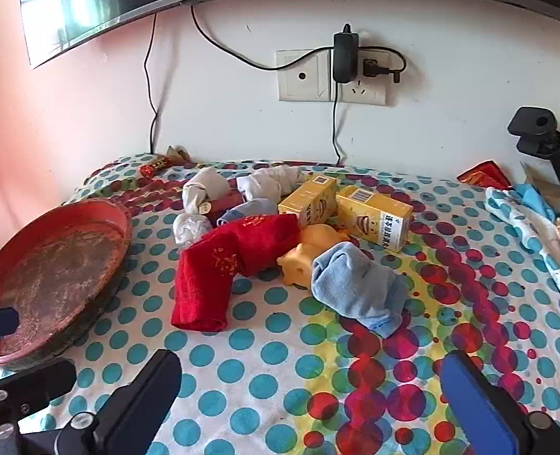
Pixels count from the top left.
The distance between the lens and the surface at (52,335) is 26.2 centimetres.
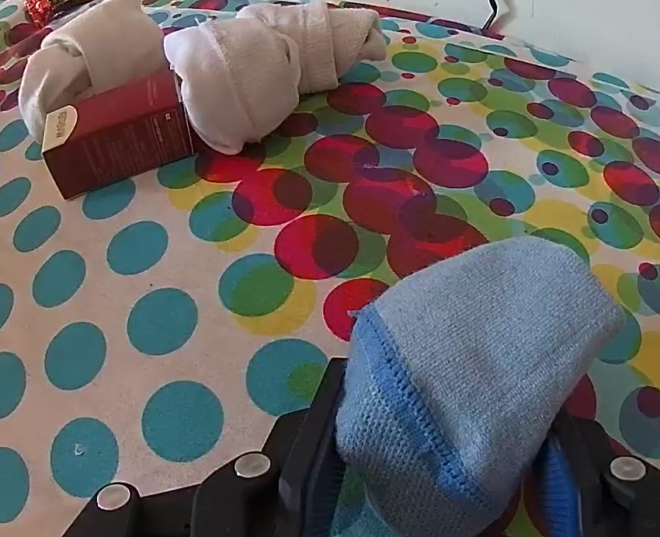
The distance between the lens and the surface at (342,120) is 19.9 centimetres.
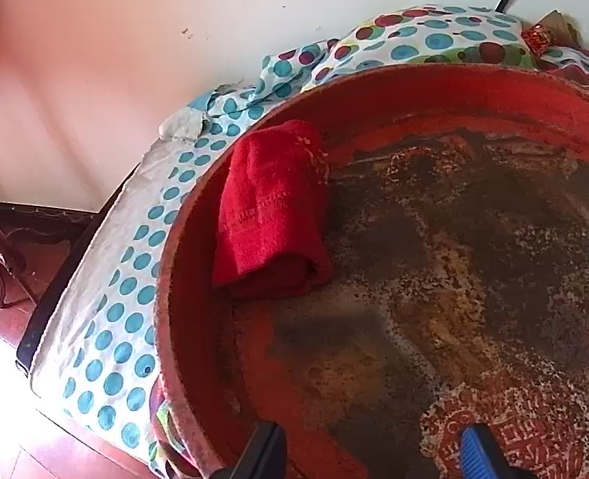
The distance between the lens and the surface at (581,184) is 21.6 centimetres.
